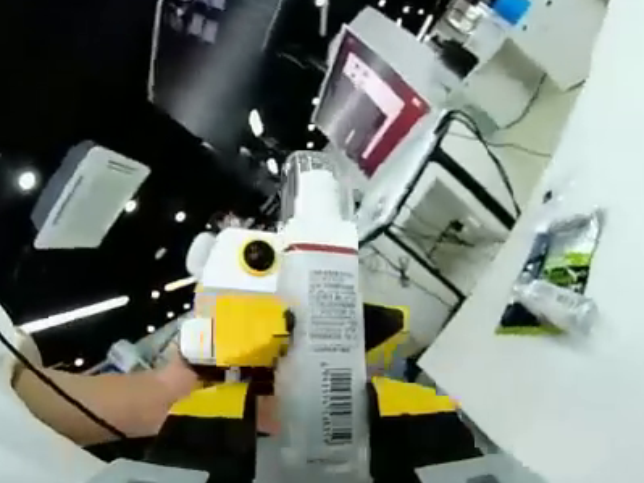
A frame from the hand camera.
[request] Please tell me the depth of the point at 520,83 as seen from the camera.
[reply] I'd say 2.99 metres.
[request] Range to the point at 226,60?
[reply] Approximately 0.65 metres.
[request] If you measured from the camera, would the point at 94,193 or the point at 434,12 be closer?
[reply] Pretty sure it's the point at 94,193.
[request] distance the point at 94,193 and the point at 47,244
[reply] I'd say 0.58 metres.
